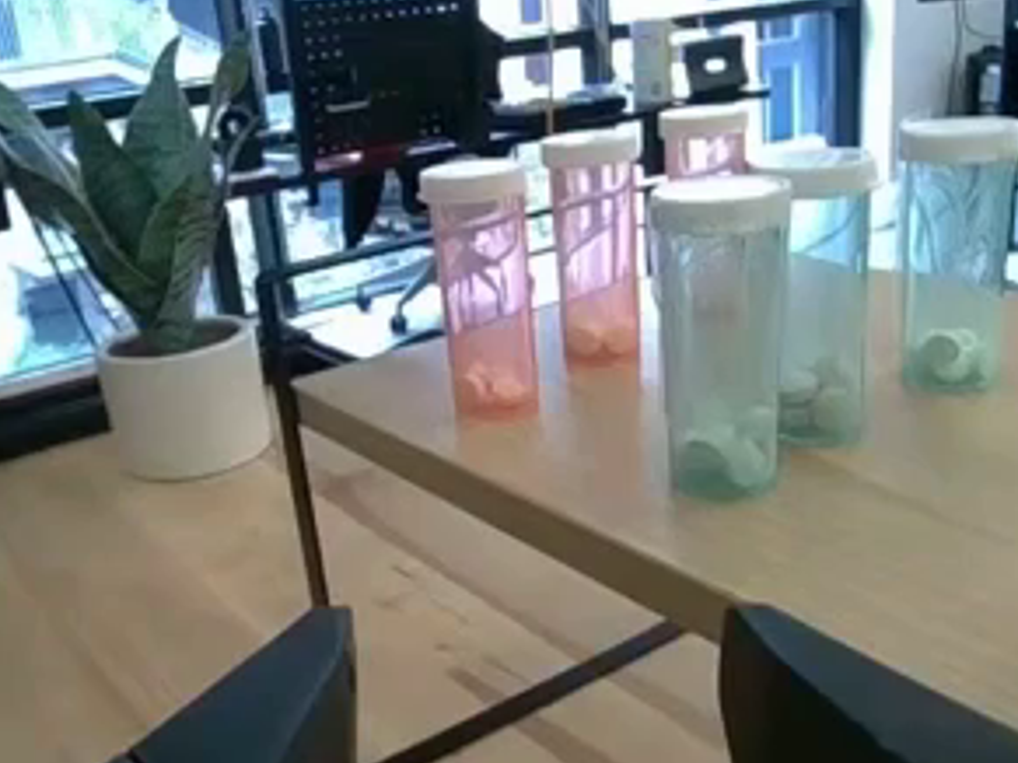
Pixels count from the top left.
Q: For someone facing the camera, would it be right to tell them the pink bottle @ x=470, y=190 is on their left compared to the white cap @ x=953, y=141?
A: No
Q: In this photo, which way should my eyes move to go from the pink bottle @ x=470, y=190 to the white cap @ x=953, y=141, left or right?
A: Right
